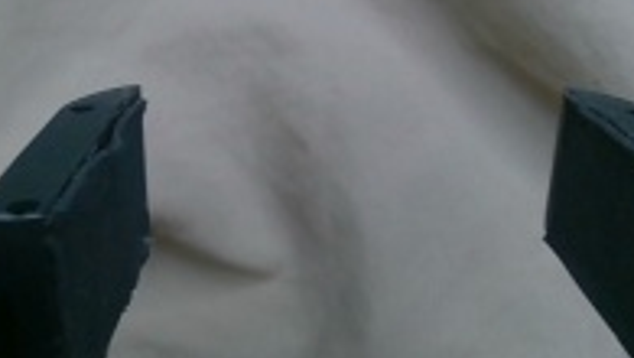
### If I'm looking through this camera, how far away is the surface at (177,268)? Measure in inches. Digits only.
6.4

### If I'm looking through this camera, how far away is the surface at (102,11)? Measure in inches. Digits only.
7.7

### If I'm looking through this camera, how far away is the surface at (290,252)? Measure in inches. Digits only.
6.6

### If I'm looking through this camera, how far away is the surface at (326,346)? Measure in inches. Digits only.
6.2

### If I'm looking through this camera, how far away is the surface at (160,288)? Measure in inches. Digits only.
6.3

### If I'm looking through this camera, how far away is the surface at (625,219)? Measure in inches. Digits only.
3.3

